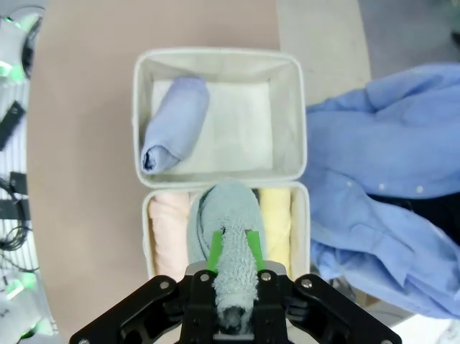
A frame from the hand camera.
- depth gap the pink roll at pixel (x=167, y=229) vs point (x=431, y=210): 0.13m
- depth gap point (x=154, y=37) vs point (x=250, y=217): 0.34m
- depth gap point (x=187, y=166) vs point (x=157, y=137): 0.18m
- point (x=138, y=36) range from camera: 0.49m
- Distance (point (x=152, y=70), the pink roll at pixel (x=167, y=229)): 0.29m
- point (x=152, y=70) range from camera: 0.44m
